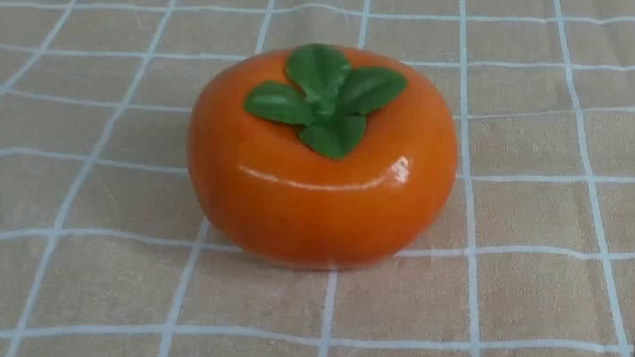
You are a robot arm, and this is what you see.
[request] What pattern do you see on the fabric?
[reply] A grid of pale lines
[request] What depth would a depth sensor at the camera report for pixel x=170, y=247?
[reply] 29.6 cm
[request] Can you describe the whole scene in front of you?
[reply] A shiny orange persimmon, possibly an artificial one, sits on a beige cloth with pale grid lines. It has four green leaf-like lobes on top, and nothing else is resting on the cloth.
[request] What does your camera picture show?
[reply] It shows a single glossy orange persimmon with a green leafy top on a checked beige cloth.
